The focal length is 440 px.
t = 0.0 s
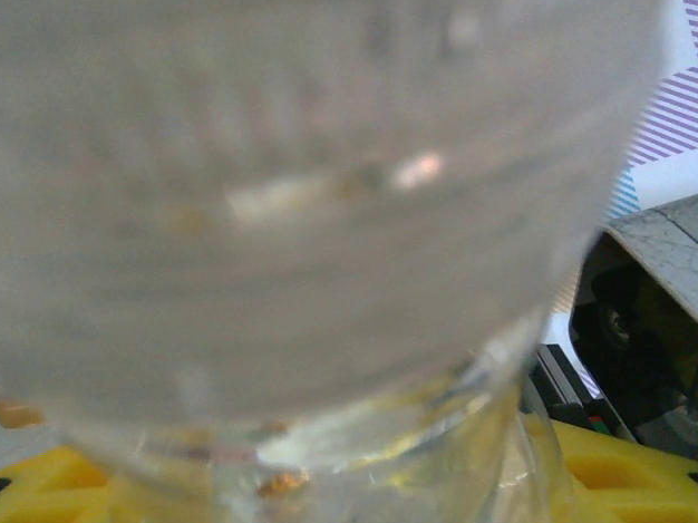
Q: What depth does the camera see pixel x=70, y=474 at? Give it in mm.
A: 64 millimeters.
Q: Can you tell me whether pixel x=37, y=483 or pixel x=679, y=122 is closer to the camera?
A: Pixel x=37, y=483.
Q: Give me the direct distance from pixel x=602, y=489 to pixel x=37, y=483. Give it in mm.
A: 80 millimeters.
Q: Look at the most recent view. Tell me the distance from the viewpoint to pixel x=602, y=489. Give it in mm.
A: 62 millimeters.
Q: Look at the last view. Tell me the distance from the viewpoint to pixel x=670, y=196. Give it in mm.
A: 520 millimeters.
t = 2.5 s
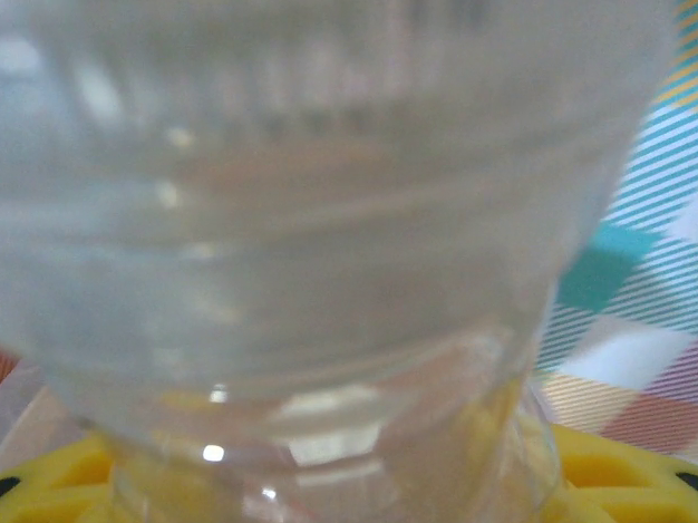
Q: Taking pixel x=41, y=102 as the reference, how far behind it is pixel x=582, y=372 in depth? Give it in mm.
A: 255 millimeters.
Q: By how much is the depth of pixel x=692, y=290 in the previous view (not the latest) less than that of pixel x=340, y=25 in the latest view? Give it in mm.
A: 113 millimeters.
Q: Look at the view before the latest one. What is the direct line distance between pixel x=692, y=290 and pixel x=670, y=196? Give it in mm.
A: 570 millimeters.
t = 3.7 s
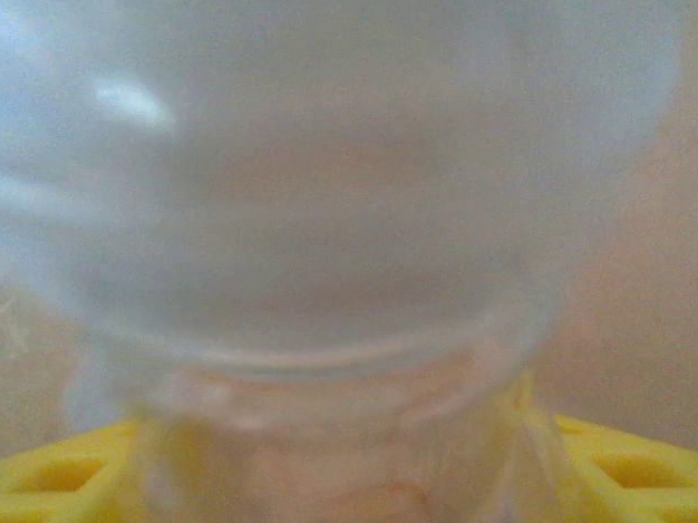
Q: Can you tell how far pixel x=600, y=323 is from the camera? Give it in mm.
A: 149 millimeters.
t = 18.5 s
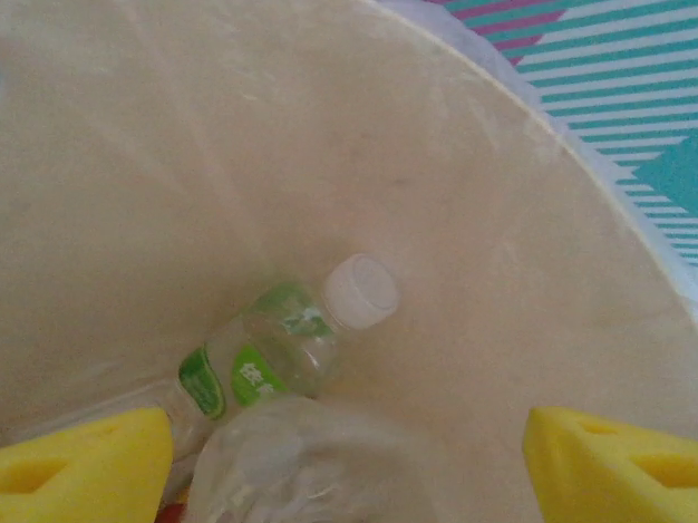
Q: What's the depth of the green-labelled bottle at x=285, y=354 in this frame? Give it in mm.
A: 208 millimeters.
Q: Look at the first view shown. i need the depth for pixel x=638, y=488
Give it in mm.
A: 61 millimeters.
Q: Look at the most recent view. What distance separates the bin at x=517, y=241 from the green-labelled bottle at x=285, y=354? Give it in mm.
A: 117 millimeters.
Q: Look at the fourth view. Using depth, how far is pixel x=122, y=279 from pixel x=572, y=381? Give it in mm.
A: 185 millimeters.
